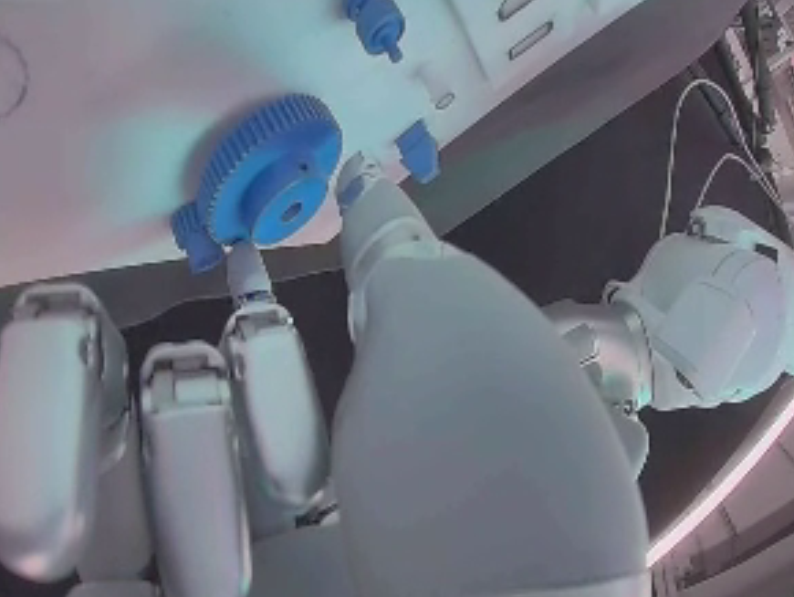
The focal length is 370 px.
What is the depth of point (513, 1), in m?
0.126
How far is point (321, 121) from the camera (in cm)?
13.3
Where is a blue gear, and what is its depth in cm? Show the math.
Pixel: (266, 179)
Opposite edges: (210, 234), (330, 114)
Size in the image = √((330 - 210)² + (234 - 114)²) = 170 px
True size ≈ 6.1 cm
Depth = focal length × true size / size in the image = 370 × 6.1 / 170 = 13.3 cm
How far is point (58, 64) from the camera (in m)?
0.065
